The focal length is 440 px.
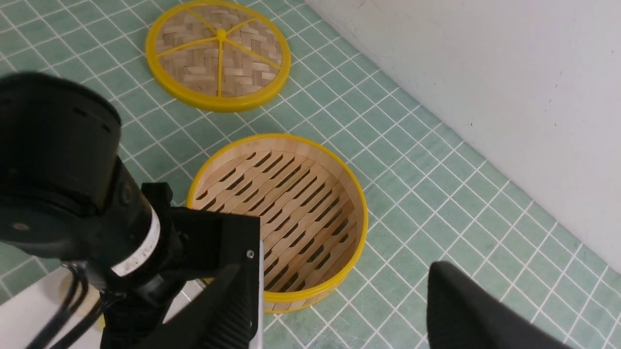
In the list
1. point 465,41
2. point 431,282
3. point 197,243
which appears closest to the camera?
point 431,282

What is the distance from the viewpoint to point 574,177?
2.096ft

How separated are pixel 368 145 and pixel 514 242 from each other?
26.4cm

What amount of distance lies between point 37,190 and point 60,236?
0.077 ft

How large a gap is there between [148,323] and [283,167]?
347 millimetres

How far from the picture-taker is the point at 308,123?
0.698 meters

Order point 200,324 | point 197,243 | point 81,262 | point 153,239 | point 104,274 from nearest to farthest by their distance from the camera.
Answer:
point 200,324 → point 81,262 → point 104,274 → point 153,239 → point 197,243

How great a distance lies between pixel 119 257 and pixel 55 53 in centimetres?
57.6

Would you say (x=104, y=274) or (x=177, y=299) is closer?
(x=104, y=274)

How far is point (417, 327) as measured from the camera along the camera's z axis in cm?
56.7

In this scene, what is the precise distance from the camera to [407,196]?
668 millimetres

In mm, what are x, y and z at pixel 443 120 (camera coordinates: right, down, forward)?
(213, -107, 758)

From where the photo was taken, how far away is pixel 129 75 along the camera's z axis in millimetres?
674

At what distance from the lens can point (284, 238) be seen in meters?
0.563

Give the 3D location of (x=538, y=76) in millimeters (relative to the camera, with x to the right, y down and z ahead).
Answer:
(294, -143, 594)

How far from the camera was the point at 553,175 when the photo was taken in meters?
0.661

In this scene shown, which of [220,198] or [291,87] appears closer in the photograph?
[220,198]

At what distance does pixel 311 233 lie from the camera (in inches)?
22.59

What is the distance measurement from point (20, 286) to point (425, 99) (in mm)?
638

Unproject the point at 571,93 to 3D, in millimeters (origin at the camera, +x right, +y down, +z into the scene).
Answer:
(327, -116, 575)

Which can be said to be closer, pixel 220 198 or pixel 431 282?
pixel 431 282

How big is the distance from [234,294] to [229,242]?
0.646 ft

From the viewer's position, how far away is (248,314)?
4.61 inches
